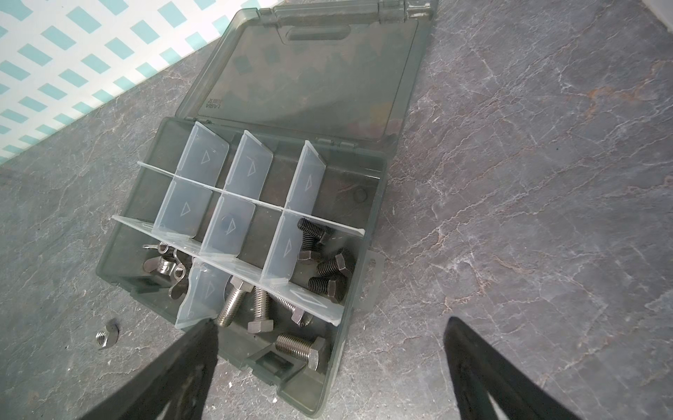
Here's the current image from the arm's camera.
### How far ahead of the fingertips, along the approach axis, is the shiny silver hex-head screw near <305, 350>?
2.7 inches

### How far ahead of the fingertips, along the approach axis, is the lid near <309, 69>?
11.5 inches

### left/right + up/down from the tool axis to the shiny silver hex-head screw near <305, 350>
0.8 inches left; 4.6 inches down

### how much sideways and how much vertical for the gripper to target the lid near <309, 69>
0.9 inches left; 3.7 inches up

